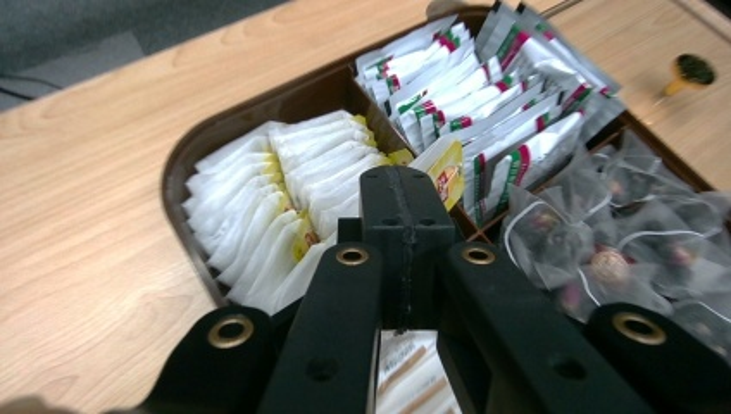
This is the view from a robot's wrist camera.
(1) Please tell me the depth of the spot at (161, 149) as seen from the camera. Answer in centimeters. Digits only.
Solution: 25.4
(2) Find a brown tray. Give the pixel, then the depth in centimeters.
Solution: (185, 159), 19.2 cm
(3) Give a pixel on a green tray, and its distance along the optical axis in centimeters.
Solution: not in the image
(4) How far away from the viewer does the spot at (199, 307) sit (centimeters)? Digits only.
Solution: 21.5
